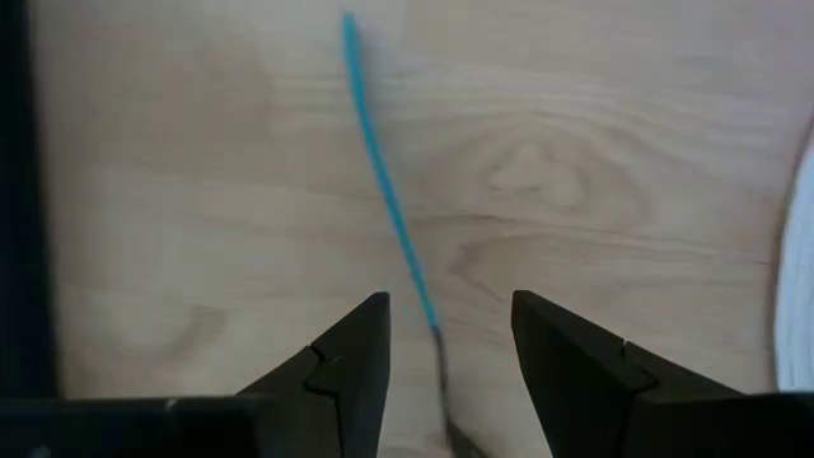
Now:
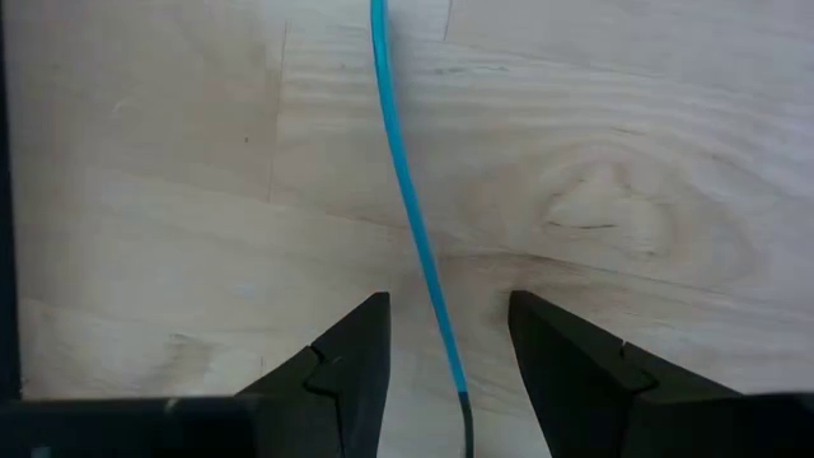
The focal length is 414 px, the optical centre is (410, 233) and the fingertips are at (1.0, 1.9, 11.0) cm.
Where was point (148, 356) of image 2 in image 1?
[170, 325]
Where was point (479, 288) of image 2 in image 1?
[442, 244]
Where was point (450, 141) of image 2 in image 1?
[413, 129]
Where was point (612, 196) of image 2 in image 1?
[539, 166]
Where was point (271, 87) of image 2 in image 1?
[265, 94]
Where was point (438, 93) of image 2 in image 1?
[400, 92]
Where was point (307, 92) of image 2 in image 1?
[293, 97]
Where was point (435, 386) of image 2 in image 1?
[409, 326]
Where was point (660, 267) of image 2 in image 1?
[580, 218]
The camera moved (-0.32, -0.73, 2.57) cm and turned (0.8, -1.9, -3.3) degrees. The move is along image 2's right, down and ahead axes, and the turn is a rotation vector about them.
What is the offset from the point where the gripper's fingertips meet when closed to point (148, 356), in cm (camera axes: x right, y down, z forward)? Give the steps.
Same point in image 1: (170, 325)
Lens distortion: small
With the camera's turn undone = (170, 325) rotated by (-0.8, 1.9, 3.3) degrees = (182, 316)
Shift in y = 316 - 356 = -40 px
Pixels from centre = 316 - 233 = 83 px
Depth = (focal length * move down - pixels from centre * move ahead) / shift = (414 * (-0.73) - 83 * 2.57) / (-40) = (-302.22 - 213.31) / (-40) = -515.53 / (-40) = 12.9 cm
Right of the camera: about -8.3 cm
Down from the camera: about 3.9 cm
Offset = (right, down, depth) - fingertips = (-8.3, 3.9, 12.9) - (1.0, 1.9, 11.0) = (-9.3, 2.0, 1.9) cm
Would the fingertips close on that exact spot? no
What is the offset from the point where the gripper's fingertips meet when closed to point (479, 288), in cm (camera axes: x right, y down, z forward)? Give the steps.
Same point in image 1: (442, 244)
Lens distortion: small
With the camera's turn undone = (442, 244) rotated by (-0.8, 1.9, 3.3) degrees = (455, 252)
Shift in y = 252 - 288 = -36 px
Pixels from centre = 252 - 233 = 19 px
Depth = (focal length * move down - pixels from centre * move ahead) / shift = (414 * (-0.73) - 19 * 2.57) / (-36) = (-302.22 - 48.83) / (-36) = -351.05 / (-36) = 9.8 cm
Right of the camera = (x - centre x) * depth / focal length = (479 - 410) * 9.8 / 414 = 1.6 cm
Down from the camera = (y - centre y) * depth / focal length = (288 - 233) * 9.8 / 414 = 1.3 cm
Offset = (right, down, depth) - fingertips = (1.6, 1.3, 9.8) - (1.0, 1.9, 11.0) = (0.6, -0.6, -1.2) cm
Would the fingertips close on that exact spot? yes
